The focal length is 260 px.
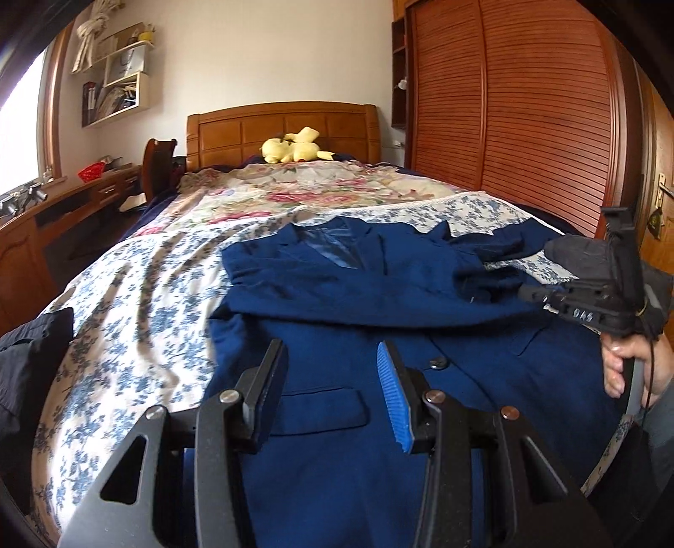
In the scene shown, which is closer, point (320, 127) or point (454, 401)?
point (454, 401)

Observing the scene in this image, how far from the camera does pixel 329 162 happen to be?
1536mm

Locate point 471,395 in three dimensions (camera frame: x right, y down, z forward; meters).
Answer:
(0.123, 0.104, 0.194)

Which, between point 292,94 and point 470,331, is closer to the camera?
point 470,331

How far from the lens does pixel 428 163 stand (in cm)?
146.5

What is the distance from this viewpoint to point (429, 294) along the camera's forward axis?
14.49 inches

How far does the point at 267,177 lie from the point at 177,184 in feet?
1.79

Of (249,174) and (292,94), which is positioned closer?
(249,174)

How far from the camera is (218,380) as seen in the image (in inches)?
8.65

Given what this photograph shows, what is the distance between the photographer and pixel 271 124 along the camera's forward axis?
1.57m

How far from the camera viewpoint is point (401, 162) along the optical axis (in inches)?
78.85

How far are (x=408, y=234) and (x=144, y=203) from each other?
1438 millimetres

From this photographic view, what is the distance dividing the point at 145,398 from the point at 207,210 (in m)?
0.80

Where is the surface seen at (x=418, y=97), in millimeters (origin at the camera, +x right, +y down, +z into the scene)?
(566, -1235, 1360)

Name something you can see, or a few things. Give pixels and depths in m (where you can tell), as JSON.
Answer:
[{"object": "yellow plush toy", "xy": [295, 146], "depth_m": 1.546}, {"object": "dark blue suit jacket", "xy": [337, 287], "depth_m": 0.395}, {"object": "black garment", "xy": [30, 363]}, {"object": "wooden desk", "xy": [63, 211]}]

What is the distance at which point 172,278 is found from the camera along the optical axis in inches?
16.55

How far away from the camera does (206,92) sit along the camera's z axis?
136.3 centimetres

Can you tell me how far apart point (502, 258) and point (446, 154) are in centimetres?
107.2
